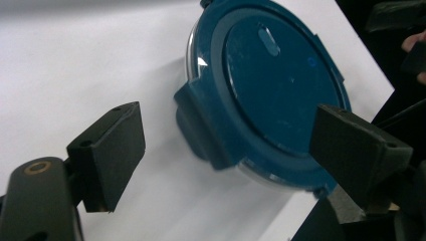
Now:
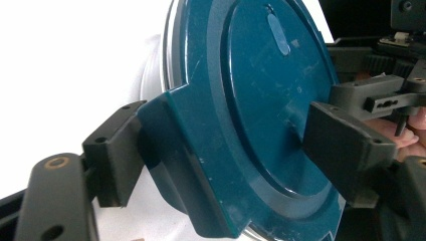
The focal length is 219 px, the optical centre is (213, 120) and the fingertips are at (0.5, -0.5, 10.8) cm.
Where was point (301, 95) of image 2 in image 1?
[296, 83]
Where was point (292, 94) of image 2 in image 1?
[287, 82]
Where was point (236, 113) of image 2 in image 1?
[233, 95]
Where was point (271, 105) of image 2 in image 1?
[266, 89]
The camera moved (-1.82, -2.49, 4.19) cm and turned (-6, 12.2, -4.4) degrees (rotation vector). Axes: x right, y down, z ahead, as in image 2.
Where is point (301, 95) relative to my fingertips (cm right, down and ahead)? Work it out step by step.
Match in image 1: (296, 83)
Lens distortion: small
Without the rotation = (296, 83) rotated by (6, -12.2, 4.4) degrees = (250, 66)
Shift in x = 250 - 301 = -51 px
Pixels from centre = 250 - 213 = 37 px
Depth = (focal length · move right - pixels from centre · move ahead) / shift = (219 · (-1.82) - 37 · 4.19) / (-51) = (-398.58 - 155.03) / (-51) = -553.61 / (-51) = 10.9 cm
Right of the camera = (x - centre x) · depth / focal length = (301 - 213) · 10.9 / 219 = 4.4 cm
Down from the camera = (y - centre y) · depth / focal length = (95 - 120) · 10.9 / 219 = -1.2 cm
From the fingertips = (right, down, depth) - fingertips = (4.4, -1.2, 10.9) - (0.5, -0.5, 10.8) = (3.9, -0.7, 0.1) cm
Between the fingers? maybe
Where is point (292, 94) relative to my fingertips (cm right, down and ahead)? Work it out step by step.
Match in image 1: (287, 82)
Lens distortion: small
Without the rotation = (287, 82) rotated by (6, -12.2, 4.4) degrees = (242, 64)
Shift in x = 242 - 292 = -50 px
Pixels from centre = 242 - 213 = 29 px
Depth = (focal length · move right - pixels from centre · move ahead) / shift = (219 · (-1.82) - 29 · 4.19) / (-50) = (-398.58 - 121.51) / (-50) = -520.09 / (-50) = 10.4 cm
Right of the camera = (x - centre x) · depth / focal length = (292 - 213) · 10.4 / 219 = 3.8 cm
Down from the camera = (y - centre y) · depth / focal length = (94 - 120) · 10.4 / 219 = -1.2 cm
From the fingertips = (right, down, depth) - fingertips = (3.8, -1.2, 10.4) - (0.5, -0.5, 10.8) = (3.3, -0.7, -0.4) cm
Between the fingers? maybe
